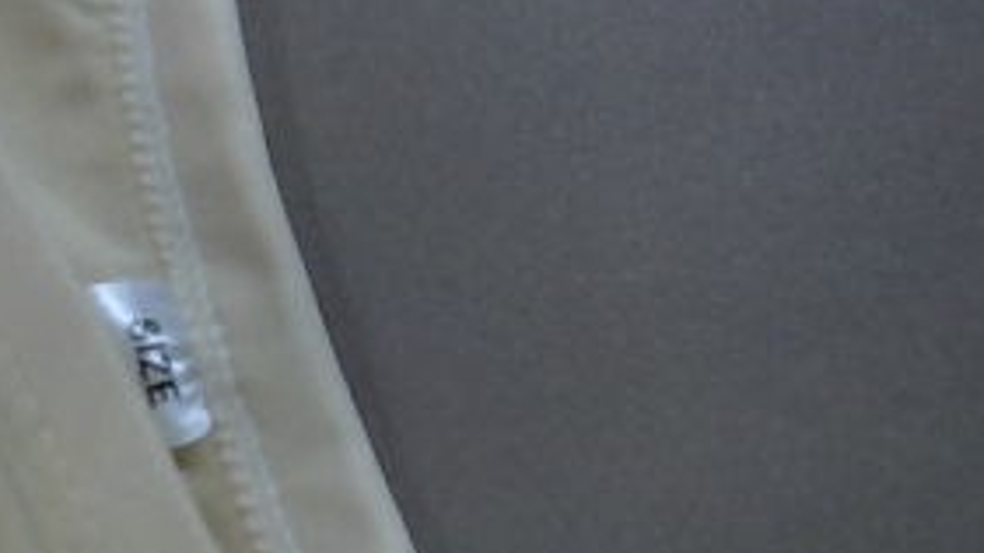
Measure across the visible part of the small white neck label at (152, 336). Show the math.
Physical size ≈ 2.1 cm
Opposite edges: (124, 282), (204, 438)
Size in pixels = √((204 − 124)² + (438 − 282)²) = 175 px
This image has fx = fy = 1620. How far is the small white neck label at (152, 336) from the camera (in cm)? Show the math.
Distance from the camera = focal length × physical size ÷ size in pixels = 1620 × 2.1 ÷ 175 = 19.4 cm
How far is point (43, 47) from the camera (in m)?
0.196
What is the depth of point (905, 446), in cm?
17.6
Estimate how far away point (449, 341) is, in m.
0.184
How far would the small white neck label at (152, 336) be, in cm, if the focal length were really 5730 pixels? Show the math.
Distance from the camera = focal length × physical size ÷ size in pixels = 5730 × 2.1 ÷ 175 = 68.8 cm
